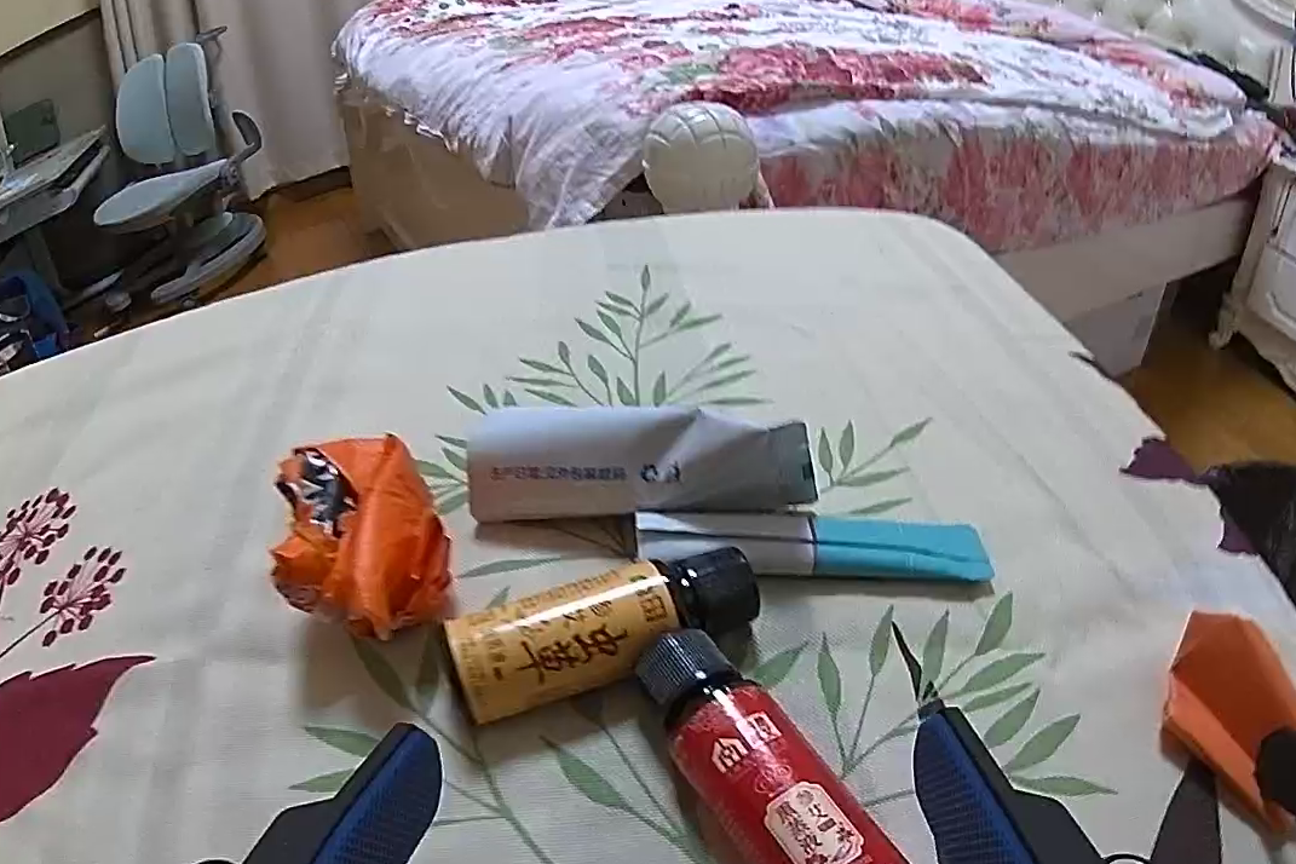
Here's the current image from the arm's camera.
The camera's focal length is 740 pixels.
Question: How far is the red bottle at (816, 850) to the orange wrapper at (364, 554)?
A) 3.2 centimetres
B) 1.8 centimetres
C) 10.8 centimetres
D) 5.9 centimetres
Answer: C

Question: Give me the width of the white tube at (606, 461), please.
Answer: 2.5 centimetres

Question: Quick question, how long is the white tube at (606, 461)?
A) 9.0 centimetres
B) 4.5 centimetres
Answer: A

